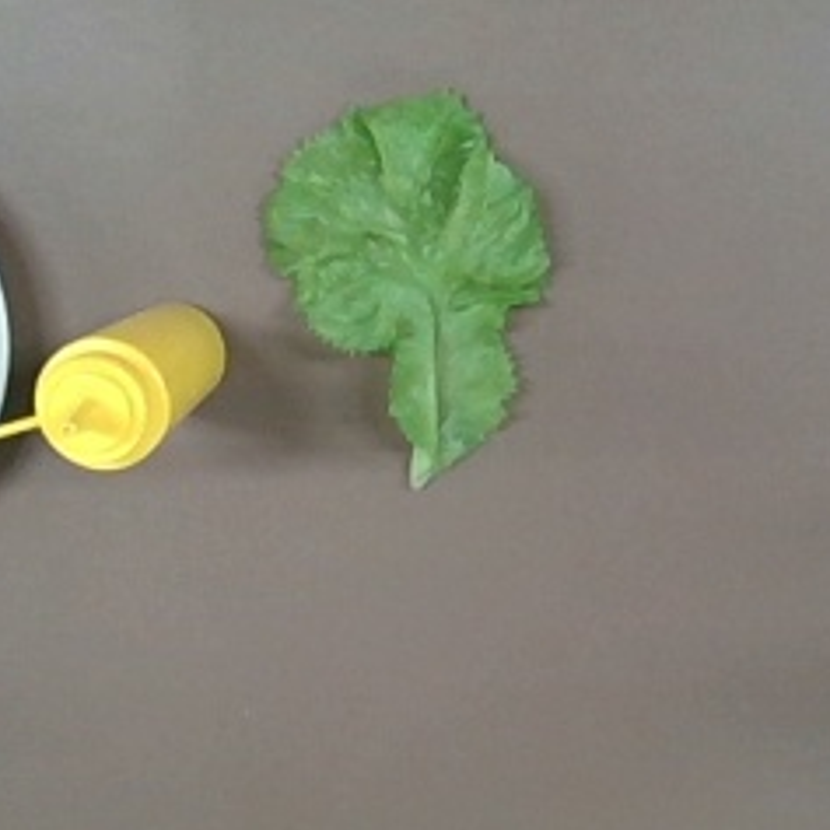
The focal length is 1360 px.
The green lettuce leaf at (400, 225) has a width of 10.8 centimeters.
